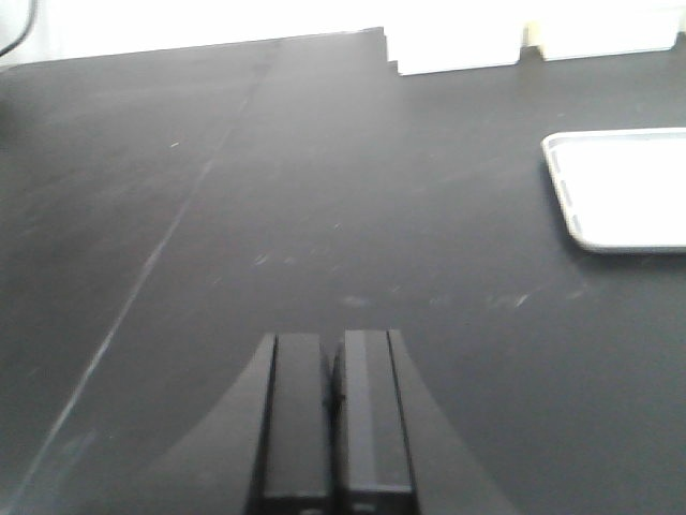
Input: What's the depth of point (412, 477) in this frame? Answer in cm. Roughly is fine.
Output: 7 cm
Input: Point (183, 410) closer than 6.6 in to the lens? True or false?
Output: False
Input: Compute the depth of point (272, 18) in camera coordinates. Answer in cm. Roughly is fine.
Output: 79 cm
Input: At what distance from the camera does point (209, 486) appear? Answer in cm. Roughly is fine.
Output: 7 cm
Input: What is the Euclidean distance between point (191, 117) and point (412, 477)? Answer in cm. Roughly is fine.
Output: 57 cm
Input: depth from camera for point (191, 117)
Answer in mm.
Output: 592 mm
